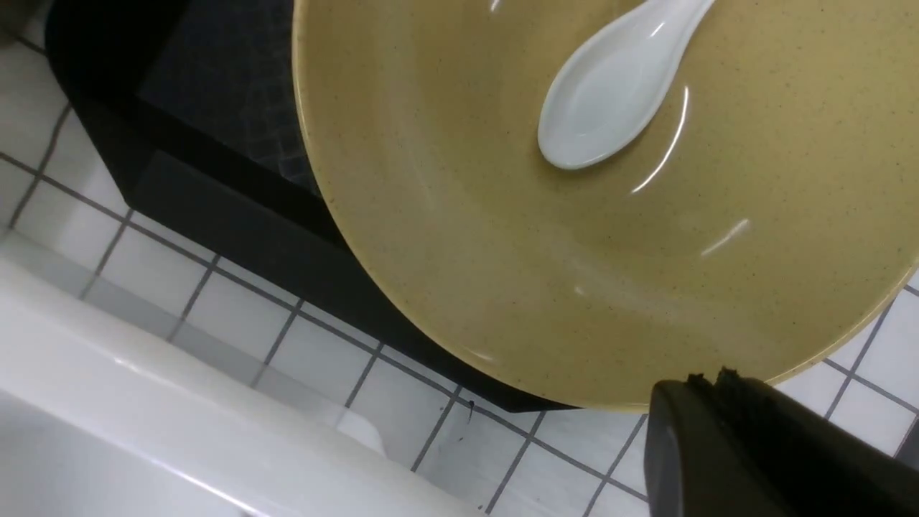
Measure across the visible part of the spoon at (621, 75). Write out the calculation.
Actual size ≈ 3.9 cm
Opposite edges: (577, 48), (662, 100)
Size in pixels = √((662 - 577)² + (100 - 48)²) = 100 px
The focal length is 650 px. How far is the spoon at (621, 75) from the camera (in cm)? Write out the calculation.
Distance from the camera = focal length × actual size / size in pixels = 650 × 3.9 / 100 = 25.4 cm
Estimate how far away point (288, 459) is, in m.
0.14
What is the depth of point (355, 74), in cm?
20.6
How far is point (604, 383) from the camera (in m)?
0.20
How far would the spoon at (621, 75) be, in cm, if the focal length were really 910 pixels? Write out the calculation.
Distance from the camera = focal length × actual size / size in pixels = 910 × 3.9 / 100 = 35.5 cm
